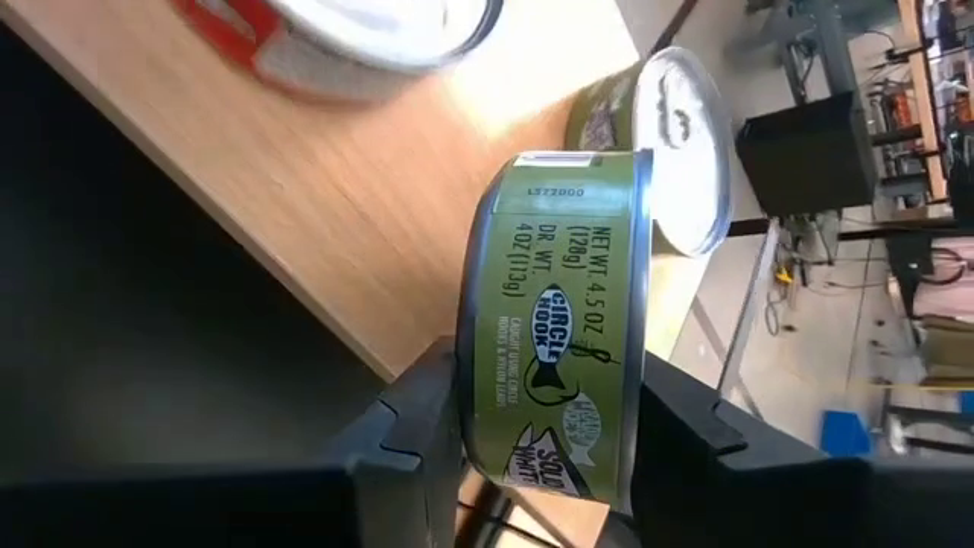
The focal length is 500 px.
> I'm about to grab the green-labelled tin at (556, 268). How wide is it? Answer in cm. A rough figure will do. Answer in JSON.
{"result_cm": 3}
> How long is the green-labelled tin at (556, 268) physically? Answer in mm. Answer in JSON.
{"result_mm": 64}
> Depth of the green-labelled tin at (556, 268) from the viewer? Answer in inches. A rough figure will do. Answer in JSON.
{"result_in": 3}
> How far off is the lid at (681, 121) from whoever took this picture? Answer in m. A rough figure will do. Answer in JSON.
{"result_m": 0.21}
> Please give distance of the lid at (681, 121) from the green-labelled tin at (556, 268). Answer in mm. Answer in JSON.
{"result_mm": 156}
